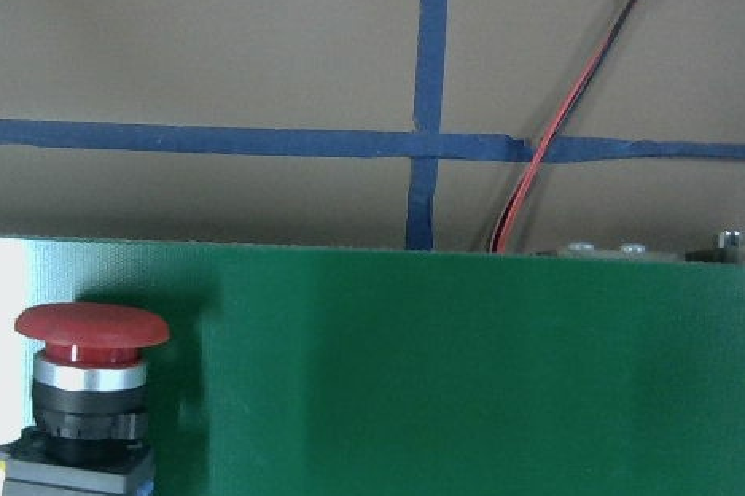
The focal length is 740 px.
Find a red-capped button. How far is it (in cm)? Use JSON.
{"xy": [86, 334], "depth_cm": 19.3}
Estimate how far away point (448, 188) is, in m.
0.28
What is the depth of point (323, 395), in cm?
21.1
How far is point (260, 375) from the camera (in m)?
0.21
